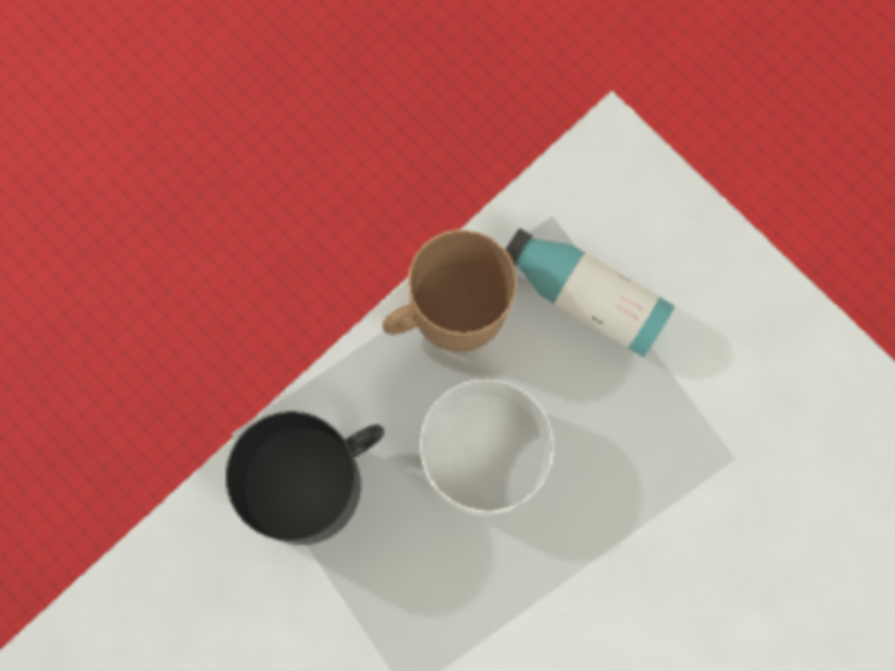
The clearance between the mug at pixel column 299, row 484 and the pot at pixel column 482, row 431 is 3 cm.
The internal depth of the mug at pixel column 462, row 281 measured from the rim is 8 cm.
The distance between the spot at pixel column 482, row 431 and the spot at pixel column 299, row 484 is 16 cm.
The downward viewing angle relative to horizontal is 78°.
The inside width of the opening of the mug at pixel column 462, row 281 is 8 cm.
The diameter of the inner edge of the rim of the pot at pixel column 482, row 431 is 10 cm.
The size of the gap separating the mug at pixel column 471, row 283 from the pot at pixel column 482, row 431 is 3 cm.
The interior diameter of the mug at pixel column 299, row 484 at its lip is 9 cm.
